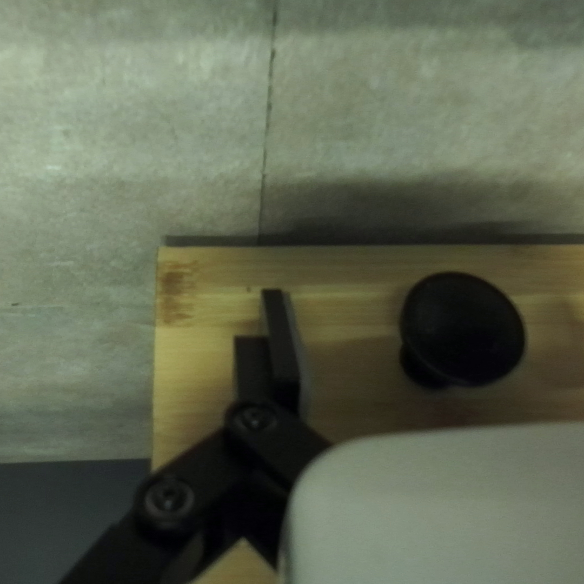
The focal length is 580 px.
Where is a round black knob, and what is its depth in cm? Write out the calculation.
Position in the image: (463, 333)
Endpoints: (400, 332), (523, 327)
Span in the image = √((523 − 400)² + (332 − 327)²) = 123 px
True span ≈ 3.4 cm
Distance = focal length × true span / span in the image = 580 × 3.4 / 123 = 16.0 cm
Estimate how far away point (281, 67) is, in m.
0.13
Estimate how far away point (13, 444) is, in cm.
44.4
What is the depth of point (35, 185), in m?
0.16
